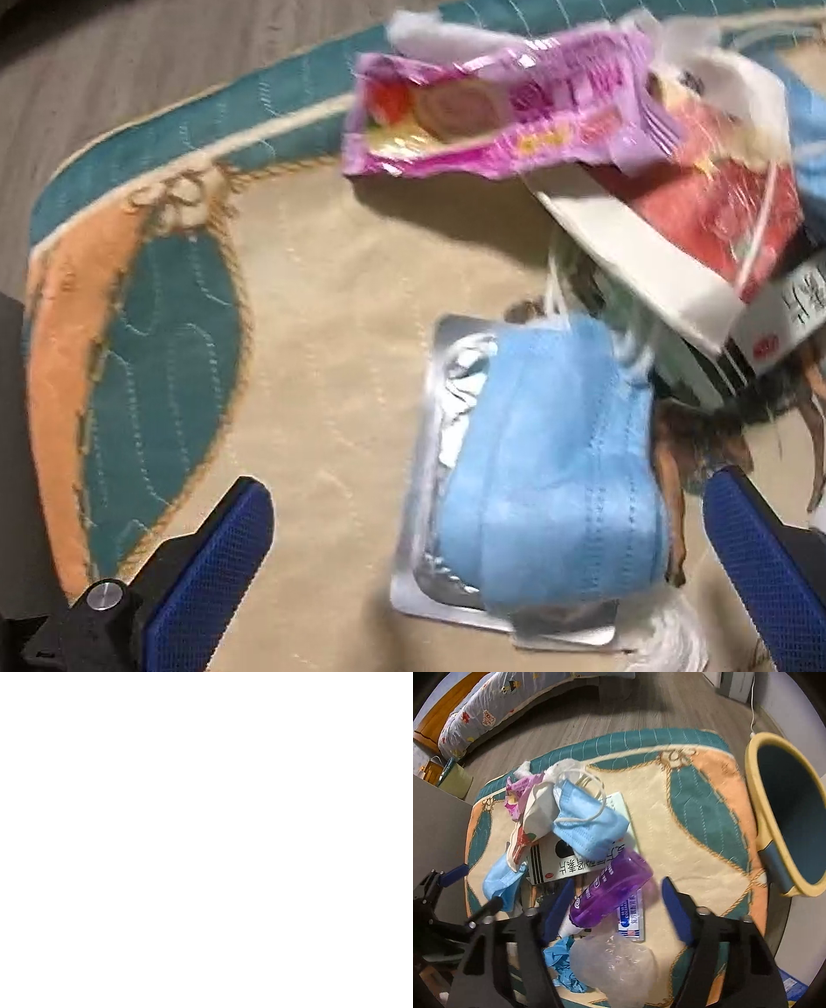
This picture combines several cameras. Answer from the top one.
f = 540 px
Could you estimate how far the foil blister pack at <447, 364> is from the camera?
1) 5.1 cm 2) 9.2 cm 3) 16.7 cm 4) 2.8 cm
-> 3
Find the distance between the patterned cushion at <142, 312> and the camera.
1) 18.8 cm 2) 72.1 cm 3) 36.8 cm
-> 1
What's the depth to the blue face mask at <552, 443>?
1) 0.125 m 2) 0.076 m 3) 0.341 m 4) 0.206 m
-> 1
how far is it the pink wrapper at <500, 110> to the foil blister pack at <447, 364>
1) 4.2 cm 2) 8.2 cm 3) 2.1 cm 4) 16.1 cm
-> 2
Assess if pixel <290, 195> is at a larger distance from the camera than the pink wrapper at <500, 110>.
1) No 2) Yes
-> 2
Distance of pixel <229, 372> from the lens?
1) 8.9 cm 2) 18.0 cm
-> 2
